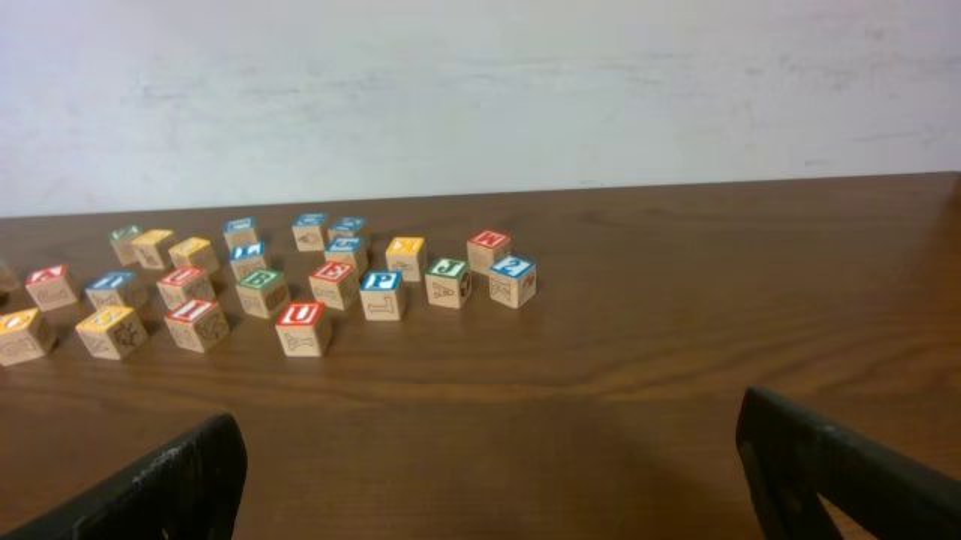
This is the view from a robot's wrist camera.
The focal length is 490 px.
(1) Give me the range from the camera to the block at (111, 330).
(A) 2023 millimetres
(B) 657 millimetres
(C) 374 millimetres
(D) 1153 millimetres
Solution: C
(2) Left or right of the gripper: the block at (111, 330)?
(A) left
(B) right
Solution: A
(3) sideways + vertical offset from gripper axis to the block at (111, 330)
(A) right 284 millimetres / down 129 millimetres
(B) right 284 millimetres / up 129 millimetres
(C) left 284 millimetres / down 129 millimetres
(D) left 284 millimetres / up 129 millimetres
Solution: C
